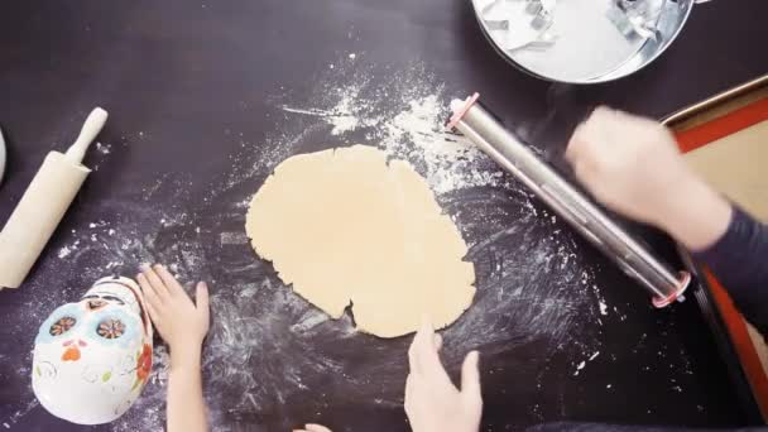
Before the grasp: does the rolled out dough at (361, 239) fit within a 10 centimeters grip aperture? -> no
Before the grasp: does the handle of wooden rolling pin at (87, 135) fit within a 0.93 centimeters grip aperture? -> no
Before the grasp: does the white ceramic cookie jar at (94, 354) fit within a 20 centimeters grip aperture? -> yes
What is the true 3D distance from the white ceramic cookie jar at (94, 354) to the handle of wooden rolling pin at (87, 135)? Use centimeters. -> about 31.1 centimeters
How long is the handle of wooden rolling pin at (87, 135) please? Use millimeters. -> about 83 millimeters
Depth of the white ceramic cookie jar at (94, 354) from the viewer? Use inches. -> about 43.5 inches
